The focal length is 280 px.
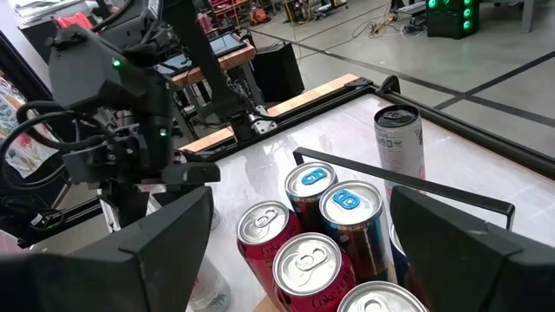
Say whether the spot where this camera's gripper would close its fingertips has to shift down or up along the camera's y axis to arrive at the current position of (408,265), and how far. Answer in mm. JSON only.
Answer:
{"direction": "down", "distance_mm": 54}

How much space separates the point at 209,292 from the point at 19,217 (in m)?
0.640

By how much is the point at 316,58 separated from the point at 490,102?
240.3cm

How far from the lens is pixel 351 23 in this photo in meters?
4.645

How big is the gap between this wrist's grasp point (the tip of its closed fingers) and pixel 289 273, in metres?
0.126

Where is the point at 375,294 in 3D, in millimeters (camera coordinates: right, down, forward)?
(63, 89, 180)

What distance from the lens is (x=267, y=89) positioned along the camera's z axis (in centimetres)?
283.8

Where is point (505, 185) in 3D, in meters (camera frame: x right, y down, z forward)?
(0.328, 0.044, 0.403)

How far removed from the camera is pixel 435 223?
0.282ft

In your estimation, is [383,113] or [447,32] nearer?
[383,113]

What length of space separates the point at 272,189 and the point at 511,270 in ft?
1.704

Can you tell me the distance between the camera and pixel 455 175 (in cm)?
44.8

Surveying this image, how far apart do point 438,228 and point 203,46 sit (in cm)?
55.7

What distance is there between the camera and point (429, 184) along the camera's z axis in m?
0.222

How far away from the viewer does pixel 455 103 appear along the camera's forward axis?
2039 mm

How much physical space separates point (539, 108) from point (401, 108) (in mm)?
1976

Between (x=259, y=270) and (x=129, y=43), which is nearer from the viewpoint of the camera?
(x=259, y=270)

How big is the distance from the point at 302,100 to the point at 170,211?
0.811 meters

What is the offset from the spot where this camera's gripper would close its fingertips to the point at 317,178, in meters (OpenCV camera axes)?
(0.029, 0.004, 0.164)

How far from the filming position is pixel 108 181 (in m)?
0.339

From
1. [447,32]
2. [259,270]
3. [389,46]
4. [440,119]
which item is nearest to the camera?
[259,270]

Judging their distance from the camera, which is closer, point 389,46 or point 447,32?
point 447,32

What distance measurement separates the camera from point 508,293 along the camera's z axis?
6.3 cm

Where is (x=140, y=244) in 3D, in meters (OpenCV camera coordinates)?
(-0.030, 0.020, 0.062)

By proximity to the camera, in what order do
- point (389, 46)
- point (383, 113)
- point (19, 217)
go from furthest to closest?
point (389, 46) > point (19, 217) > point (383, 113)

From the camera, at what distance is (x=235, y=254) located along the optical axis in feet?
1.540

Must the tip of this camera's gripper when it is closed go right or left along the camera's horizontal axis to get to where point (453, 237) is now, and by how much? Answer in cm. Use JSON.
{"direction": "right", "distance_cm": 3.9}
